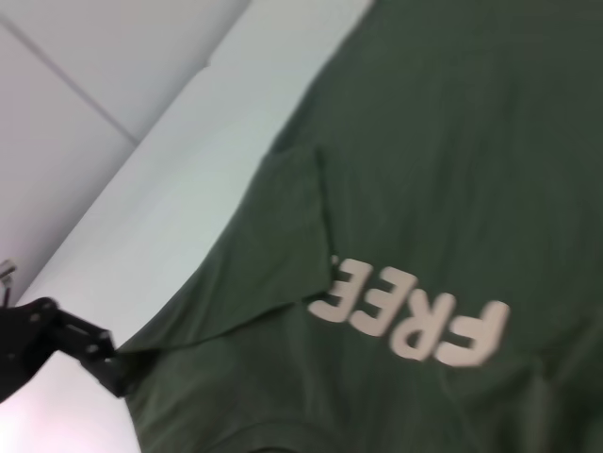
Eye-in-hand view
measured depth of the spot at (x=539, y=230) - 37.3 cm.
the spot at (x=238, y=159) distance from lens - 66.3 cm.
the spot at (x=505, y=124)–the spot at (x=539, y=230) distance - 11.2 cm.
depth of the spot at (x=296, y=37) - 76.4 cm.
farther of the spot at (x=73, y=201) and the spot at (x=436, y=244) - The spot at (x=73, y=201).
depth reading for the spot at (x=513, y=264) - 36.8 cm.
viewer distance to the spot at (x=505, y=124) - 44.8 cm.
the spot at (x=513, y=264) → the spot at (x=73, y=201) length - 68.4 cm.
